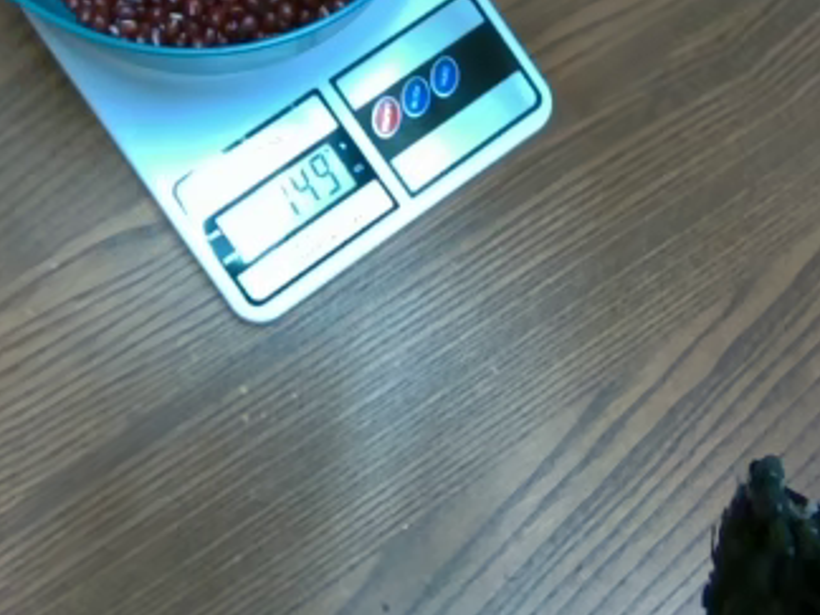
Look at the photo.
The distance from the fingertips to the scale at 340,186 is 22.5 cm.
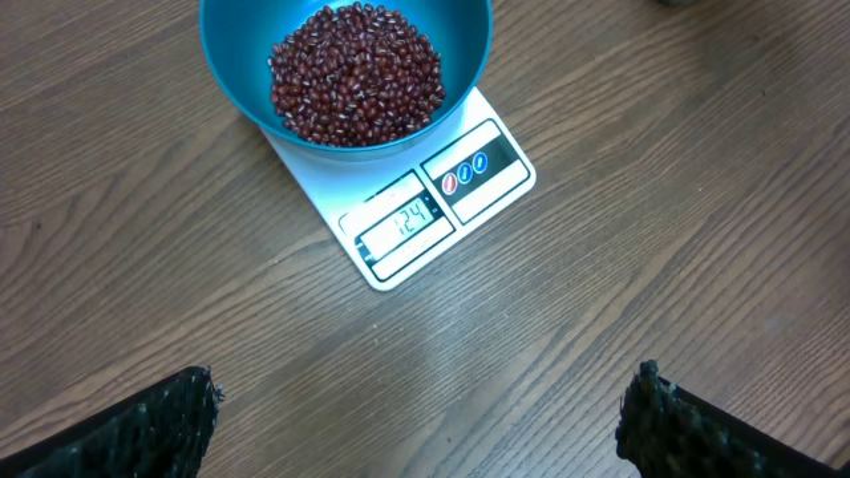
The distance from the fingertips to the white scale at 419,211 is 22.7 cm.
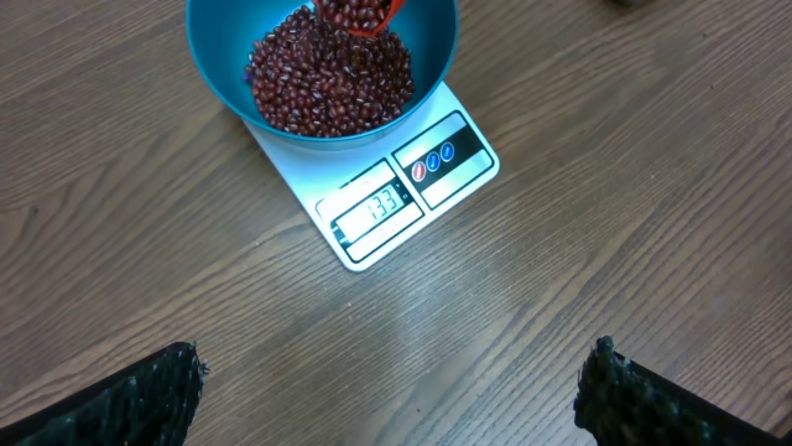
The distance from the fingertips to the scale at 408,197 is 23.0 cm.
